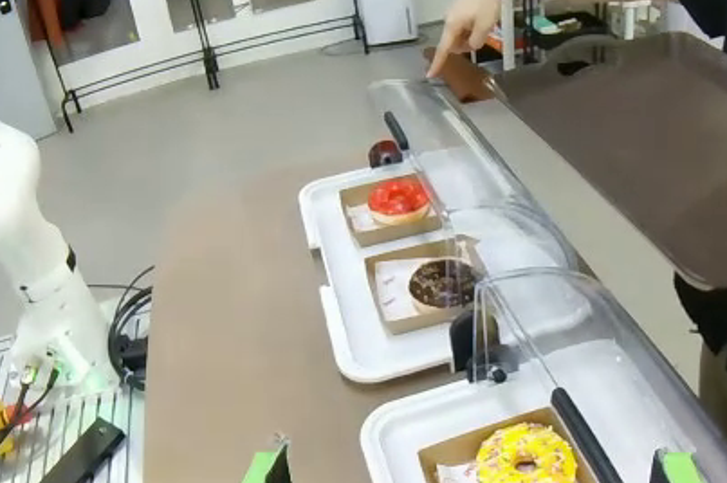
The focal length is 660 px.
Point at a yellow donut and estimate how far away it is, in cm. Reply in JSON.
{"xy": [527, 467], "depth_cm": 60.3}
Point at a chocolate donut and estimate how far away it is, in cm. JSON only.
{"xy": [442, 283], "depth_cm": 79.7}
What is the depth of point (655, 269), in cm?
214.2
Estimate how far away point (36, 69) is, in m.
3.587
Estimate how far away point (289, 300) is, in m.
0.855
